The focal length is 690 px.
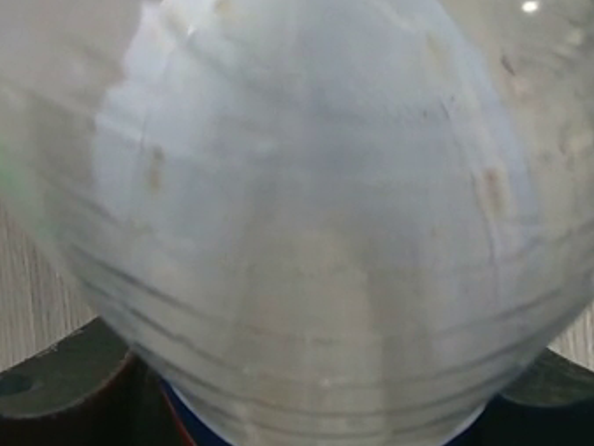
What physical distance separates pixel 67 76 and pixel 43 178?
4.0 centimetres

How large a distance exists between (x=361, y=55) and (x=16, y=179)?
0.143 meters

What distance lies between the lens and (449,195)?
280 mm

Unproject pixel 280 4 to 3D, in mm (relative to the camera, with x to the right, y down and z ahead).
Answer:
(-7, -87, 270)

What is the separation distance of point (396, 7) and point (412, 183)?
0.073 meters

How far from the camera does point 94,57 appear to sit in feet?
0.871

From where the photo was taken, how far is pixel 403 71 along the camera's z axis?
0.914 feet

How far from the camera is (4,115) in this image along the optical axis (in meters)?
0.268

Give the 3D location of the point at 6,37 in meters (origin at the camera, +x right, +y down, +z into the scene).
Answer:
(-0.114, -0.073, 0.267)

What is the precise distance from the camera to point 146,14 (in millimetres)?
268

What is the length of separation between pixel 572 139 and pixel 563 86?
23 millimetres

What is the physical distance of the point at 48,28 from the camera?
266 millimetres

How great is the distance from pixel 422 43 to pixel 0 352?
205 mm

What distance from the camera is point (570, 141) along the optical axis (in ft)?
0.953

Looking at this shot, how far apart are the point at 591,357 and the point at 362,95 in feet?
0.482

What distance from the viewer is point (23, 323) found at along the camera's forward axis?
267 mm

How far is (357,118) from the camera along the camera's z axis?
10.86 inches

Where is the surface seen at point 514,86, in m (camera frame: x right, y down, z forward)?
(0.093, -0.058, 0.289)
